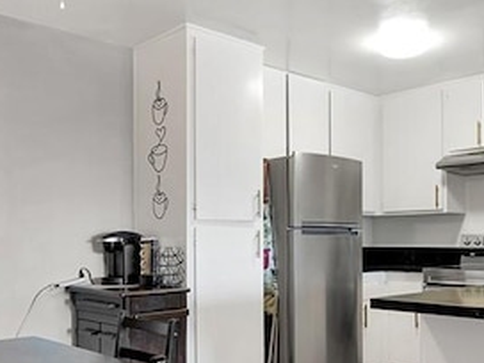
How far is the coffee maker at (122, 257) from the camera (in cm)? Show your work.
Edge pixels: (119, 230), (119, 283)
Actual span ≈ 32.6 cm
Span in pixels = 283 - 230 = 53 px
Focal length ≈ 590 px
Depth = focal length × actual span / span in pixels = 590 × 32.6 / 53 = 362.9 cm
